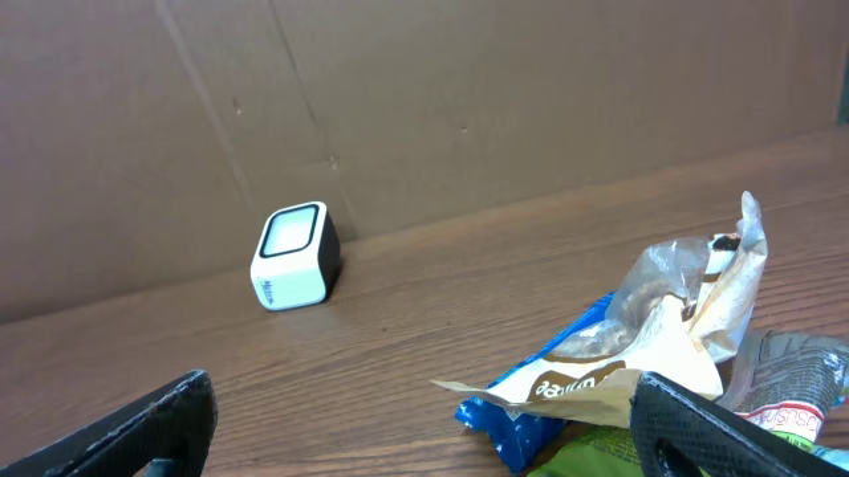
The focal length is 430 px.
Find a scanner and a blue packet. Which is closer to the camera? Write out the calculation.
Scanner: pixel (295, 255), depth ≈ 51.2 cm
Blue packet: pixel (514, 433), depth ≈ 24.8 cm
Depths: 24.8 < 51.2
Closer to the camera: blue packet
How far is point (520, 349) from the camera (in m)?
0.360
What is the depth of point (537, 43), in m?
0.535
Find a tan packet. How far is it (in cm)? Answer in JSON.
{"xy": [637, 347], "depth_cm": 20.0}
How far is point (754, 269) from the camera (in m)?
0.208
